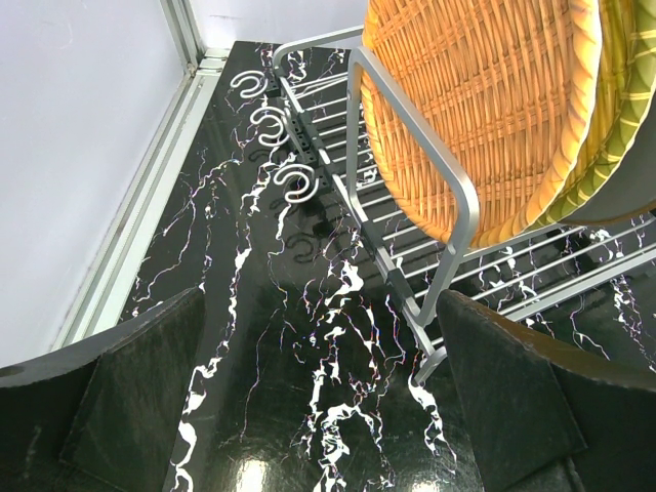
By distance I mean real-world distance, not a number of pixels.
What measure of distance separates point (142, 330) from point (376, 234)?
0.301 meters

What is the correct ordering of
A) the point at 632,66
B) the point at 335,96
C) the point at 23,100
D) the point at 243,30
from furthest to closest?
1. the point at 243,30
2. the point at 335,96
3. the point at 23,100
4. the point at 632,66

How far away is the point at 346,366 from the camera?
393 millimetres

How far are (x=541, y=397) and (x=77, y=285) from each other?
1.722 feet

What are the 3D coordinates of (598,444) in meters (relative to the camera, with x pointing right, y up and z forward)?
(0.044, -0.032, 0.065)

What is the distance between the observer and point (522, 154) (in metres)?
0.181

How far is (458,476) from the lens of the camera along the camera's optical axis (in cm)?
34.5

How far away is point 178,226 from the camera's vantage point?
0.475m

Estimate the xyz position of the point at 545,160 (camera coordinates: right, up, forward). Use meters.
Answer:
(0.092, 0.038, 0.168)

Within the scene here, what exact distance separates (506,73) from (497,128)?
25 mm

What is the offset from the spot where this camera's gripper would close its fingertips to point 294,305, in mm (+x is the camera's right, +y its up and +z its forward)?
(-35, -40, 275)

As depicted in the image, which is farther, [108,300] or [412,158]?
[108,300]

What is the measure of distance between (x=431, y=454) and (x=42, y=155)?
47.7 cm

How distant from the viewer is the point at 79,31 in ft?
1.418

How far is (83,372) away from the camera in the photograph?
0.242ft

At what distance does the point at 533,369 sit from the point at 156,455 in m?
0.096

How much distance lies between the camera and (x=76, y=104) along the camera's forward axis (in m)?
0.440

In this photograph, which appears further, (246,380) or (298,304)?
(298,304)

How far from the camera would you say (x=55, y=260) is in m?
0.440

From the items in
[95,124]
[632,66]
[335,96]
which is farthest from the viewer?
[335,96]

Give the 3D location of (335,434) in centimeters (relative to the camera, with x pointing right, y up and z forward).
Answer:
(0.6, -16.8, 36.3)

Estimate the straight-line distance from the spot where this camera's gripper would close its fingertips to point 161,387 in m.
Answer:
0.063

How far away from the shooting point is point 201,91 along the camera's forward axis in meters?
0.608

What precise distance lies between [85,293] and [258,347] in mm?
231

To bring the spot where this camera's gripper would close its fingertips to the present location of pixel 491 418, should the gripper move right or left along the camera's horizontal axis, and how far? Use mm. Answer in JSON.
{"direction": "right", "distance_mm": 44}

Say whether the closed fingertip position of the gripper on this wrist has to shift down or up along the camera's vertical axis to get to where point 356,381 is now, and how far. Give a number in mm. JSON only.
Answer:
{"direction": "down", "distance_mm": 108}
